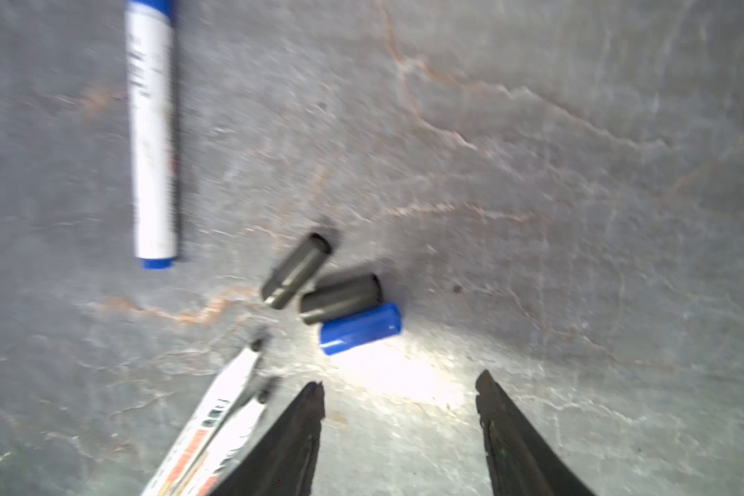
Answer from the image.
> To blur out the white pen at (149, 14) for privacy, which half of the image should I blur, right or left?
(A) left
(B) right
(A) left
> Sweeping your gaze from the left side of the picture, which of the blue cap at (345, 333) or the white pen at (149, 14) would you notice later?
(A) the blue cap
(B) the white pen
(A) the blue cap
